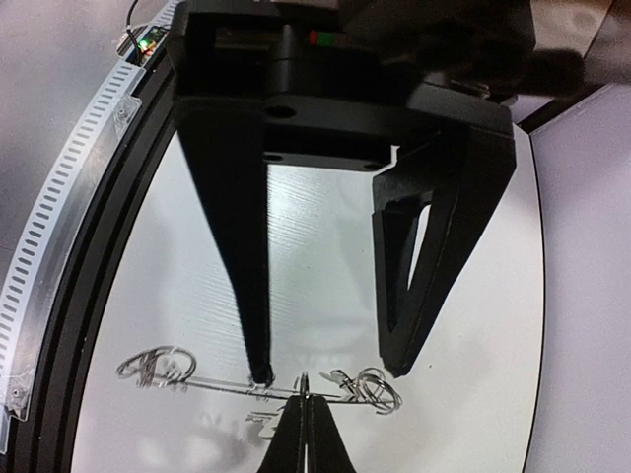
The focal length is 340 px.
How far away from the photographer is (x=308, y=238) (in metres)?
0.41

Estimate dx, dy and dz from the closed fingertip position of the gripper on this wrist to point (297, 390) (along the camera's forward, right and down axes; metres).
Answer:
(0.256, -0.011, 0.118)

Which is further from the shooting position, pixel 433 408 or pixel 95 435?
pixel 433 408

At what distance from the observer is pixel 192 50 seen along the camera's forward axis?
0.07 m

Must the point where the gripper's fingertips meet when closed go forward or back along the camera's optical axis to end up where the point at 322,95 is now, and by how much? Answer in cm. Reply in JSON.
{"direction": "back", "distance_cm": 2.7}

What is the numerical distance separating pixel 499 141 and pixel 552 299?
67.0cm

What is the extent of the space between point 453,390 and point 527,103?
70.2 centimetres

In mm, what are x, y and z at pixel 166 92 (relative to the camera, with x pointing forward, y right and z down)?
(398, -188, -195)

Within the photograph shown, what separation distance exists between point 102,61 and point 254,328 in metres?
0.48

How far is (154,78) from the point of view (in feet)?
1.29

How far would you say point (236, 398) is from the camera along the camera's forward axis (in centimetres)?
32.7

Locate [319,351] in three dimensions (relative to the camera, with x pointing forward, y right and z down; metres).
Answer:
(0.373, 0.015, 0.131)

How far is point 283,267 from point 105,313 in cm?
20.6

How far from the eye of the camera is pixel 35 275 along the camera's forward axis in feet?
0.93

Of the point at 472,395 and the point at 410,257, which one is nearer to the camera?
the point at 410,257

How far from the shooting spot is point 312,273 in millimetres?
396

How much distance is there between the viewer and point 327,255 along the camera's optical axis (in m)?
0.41

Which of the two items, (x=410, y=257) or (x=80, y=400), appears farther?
(x=80, y=400)

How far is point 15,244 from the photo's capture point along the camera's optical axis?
0.921 feet

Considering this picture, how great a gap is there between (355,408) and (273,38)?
395 millimetres

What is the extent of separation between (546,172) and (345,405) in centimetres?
69.0

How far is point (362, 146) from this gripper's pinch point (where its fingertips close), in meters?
0.09

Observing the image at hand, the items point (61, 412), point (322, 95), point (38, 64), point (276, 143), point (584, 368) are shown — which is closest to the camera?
point (322, 95)

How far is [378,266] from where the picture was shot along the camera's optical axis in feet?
0.40

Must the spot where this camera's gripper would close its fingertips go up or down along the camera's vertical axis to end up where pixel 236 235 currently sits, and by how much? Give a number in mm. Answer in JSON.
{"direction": "up", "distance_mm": 52}

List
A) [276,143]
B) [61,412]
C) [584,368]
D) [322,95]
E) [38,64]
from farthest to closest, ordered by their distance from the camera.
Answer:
1. [584,368]
2. [38,64]
3. [61,412]
4. [276,143]
5. [322,95]

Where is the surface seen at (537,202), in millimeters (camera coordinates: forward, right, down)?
(622, 509, -77)
